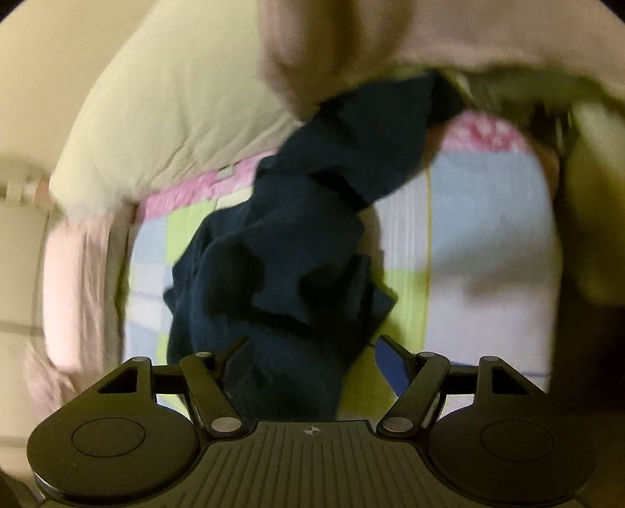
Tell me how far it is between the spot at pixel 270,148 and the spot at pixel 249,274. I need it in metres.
0.180

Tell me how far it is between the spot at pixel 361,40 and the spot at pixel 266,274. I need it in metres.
0.209

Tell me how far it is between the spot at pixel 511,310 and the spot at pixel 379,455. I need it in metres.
0.230

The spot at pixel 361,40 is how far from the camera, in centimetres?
16.1

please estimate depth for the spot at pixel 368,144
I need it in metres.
0.252

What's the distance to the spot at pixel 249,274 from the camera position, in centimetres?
25.3

